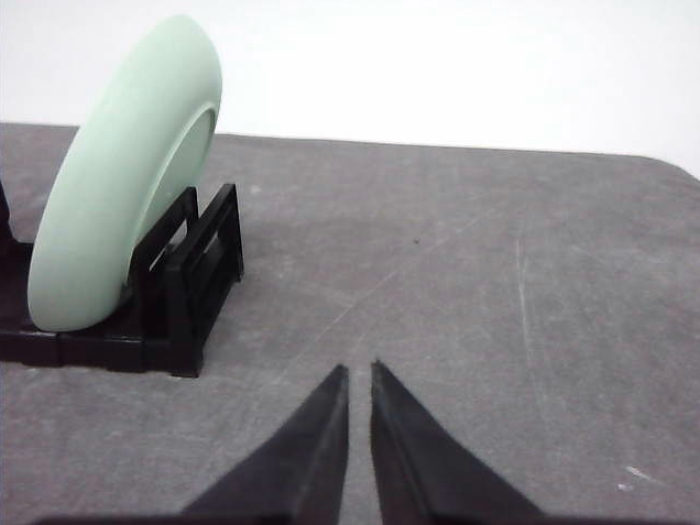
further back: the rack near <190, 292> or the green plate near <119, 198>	rack
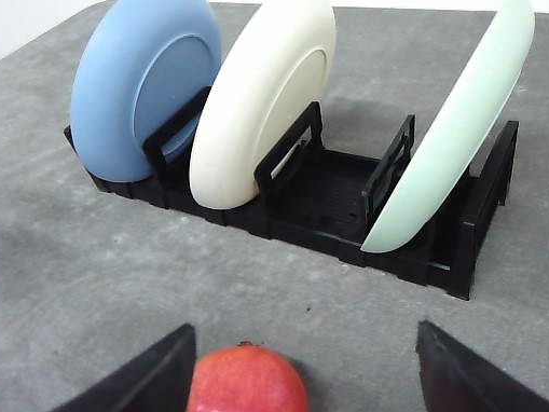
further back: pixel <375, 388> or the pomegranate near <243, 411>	pixel <375, 388>
